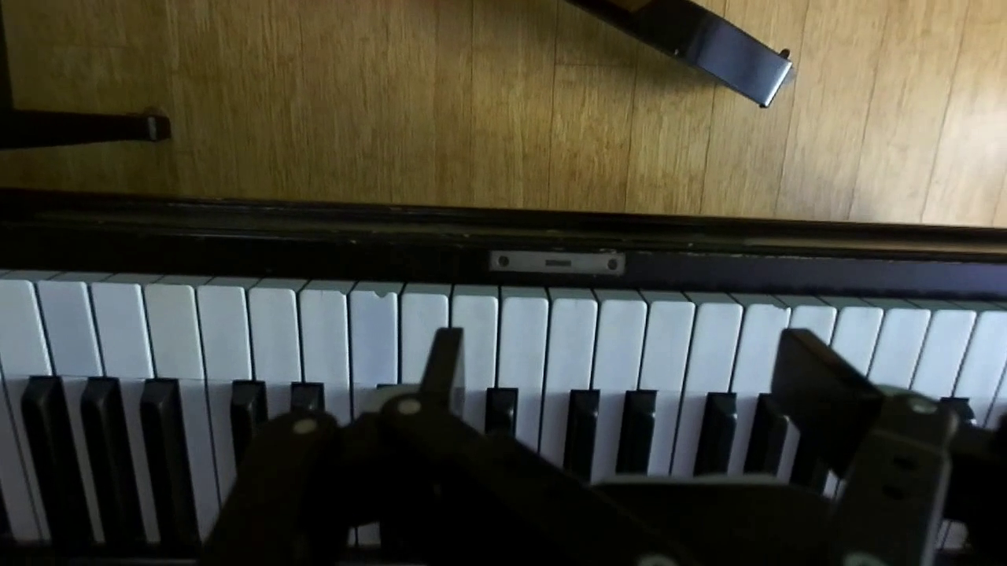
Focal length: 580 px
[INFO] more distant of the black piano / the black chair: The black chair
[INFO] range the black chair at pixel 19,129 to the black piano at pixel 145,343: 0.536m
